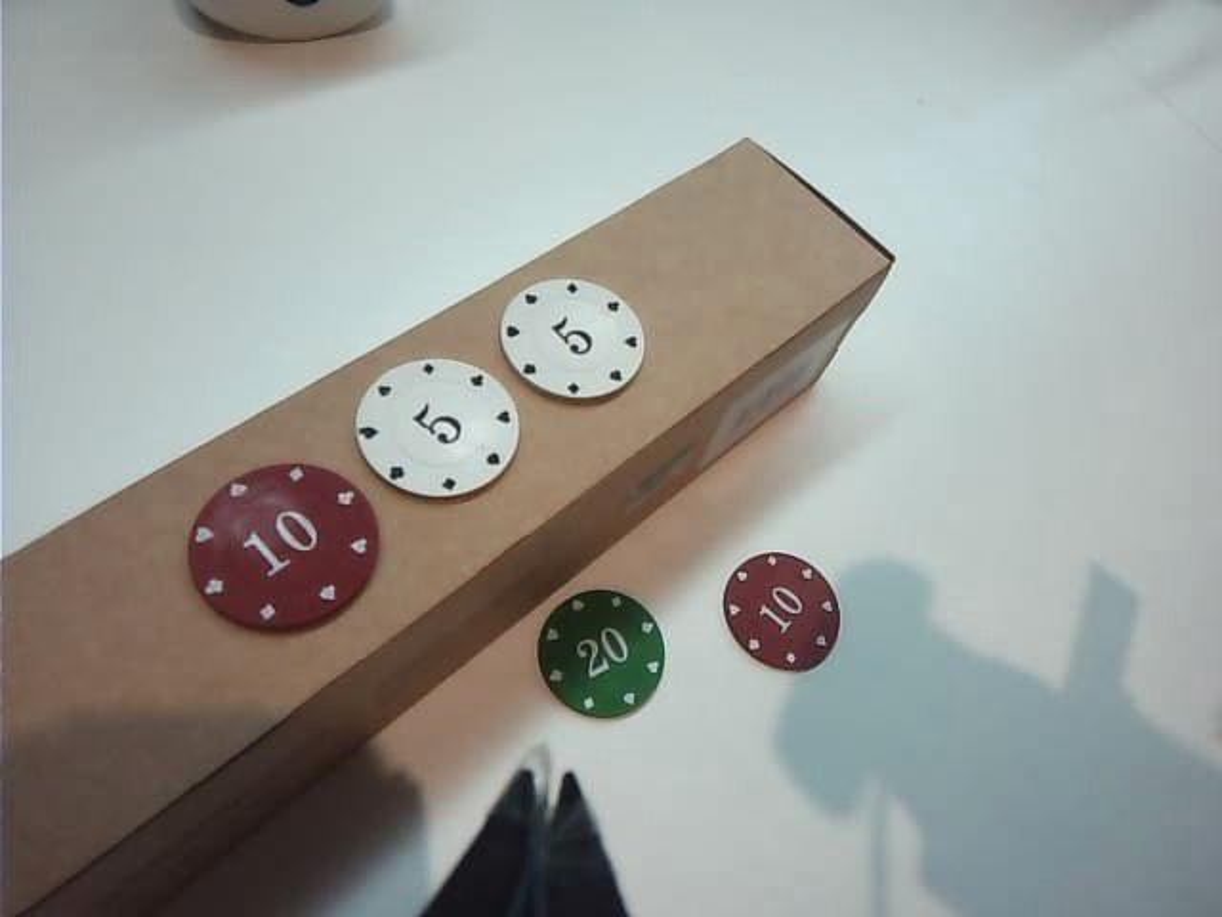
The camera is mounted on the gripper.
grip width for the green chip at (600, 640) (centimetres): 3.8
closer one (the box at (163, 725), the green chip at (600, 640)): box
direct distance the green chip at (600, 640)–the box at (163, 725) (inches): 4.9
